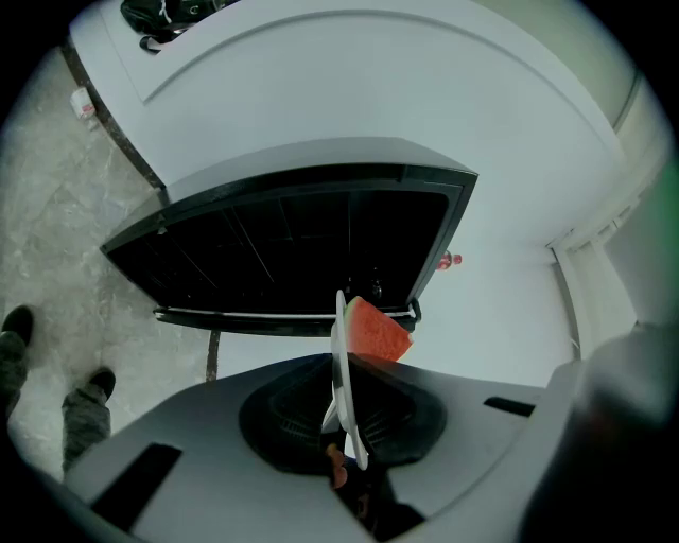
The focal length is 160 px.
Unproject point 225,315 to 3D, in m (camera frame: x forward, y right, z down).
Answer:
(0.466, -0.387, 0.144)

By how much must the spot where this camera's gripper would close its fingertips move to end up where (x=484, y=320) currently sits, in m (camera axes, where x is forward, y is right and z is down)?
(0.526, 0.726, 0.191)

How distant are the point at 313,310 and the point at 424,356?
0.58 metres

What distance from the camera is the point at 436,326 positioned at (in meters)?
0.68

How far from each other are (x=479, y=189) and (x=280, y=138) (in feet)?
2.32

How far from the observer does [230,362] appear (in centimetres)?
76.7

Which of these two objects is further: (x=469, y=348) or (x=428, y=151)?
(x=469, y=348)

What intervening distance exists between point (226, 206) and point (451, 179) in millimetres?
317

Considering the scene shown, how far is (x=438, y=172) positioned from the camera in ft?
0.54

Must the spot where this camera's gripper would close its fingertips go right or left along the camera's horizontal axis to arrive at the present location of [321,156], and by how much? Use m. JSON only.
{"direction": "left", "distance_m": 0.034}

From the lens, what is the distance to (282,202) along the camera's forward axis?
51.0 cm

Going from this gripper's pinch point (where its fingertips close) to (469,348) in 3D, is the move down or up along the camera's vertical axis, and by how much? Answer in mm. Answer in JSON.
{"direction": "down", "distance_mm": 312}

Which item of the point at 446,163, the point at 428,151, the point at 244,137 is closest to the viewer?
the point at 446,163

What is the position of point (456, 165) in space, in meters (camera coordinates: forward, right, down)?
(0.169, 0.162, -0.149)

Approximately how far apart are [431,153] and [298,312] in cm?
48.9

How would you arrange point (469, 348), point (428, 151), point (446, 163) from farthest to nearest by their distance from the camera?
1. point (469, 348)
2. point (428, 151)
3. point (446, 163)

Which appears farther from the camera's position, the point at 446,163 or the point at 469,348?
the point at 469,348

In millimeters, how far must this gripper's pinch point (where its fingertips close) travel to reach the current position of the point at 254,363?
912

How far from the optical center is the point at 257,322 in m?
0.45

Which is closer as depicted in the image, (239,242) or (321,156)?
(321,156)

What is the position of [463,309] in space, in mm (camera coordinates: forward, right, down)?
(679, 617, 182)

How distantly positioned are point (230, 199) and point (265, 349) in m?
0.82

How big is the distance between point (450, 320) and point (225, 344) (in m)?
1.26

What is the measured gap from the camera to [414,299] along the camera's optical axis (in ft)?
1.32

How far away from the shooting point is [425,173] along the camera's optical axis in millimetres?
168

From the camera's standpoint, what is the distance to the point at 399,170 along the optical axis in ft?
0.55

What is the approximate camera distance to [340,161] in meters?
0.17
